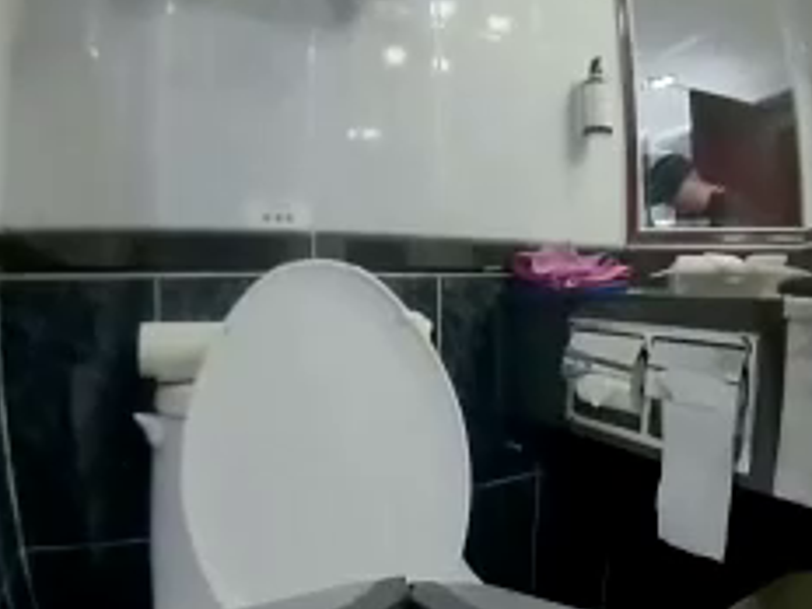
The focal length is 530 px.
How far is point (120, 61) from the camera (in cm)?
67.7
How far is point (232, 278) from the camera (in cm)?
77.4
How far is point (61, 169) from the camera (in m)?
0.655
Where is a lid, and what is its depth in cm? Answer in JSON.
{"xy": [327, 456], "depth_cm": 61.9}
